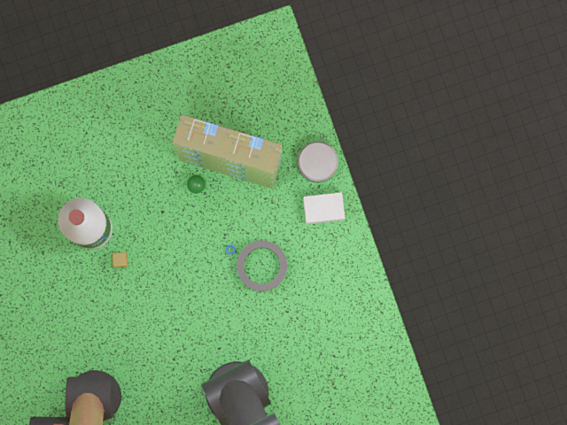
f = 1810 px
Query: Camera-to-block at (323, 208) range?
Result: Estimated at 3.76 meters.
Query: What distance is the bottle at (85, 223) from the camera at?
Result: I'd estimate 3.53 meters.
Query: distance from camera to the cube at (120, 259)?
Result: Looks like 3.77 meters.
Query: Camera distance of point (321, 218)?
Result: Roughly 3.76 meters.
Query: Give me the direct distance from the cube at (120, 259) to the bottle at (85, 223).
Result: Around 0.26 meters.
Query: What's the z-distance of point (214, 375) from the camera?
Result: It's 3.75 meters away.
